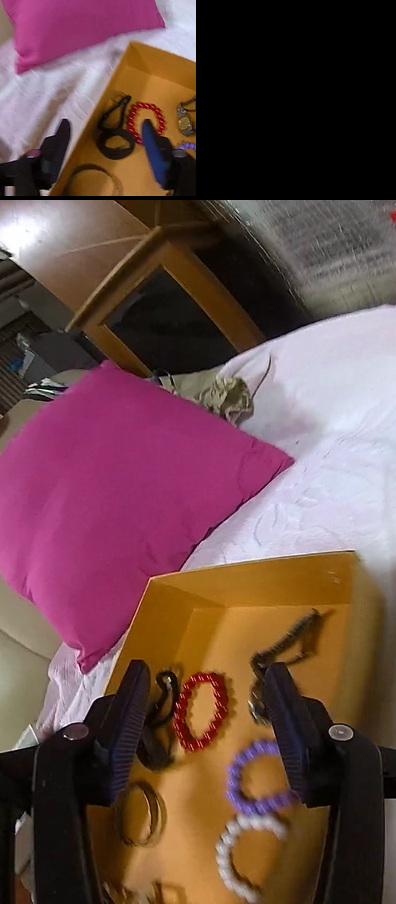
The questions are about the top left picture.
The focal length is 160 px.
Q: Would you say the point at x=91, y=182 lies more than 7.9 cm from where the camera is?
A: Yes
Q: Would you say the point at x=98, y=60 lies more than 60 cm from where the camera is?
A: No
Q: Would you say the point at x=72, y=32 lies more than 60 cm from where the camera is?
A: No
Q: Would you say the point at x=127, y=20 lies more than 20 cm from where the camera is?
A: Yes
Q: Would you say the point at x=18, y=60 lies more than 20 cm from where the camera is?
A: Yes
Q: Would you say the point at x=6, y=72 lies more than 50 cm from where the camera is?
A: No
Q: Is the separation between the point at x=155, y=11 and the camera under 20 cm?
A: No
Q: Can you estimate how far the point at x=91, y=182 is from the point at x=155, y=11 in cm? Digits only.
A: 41
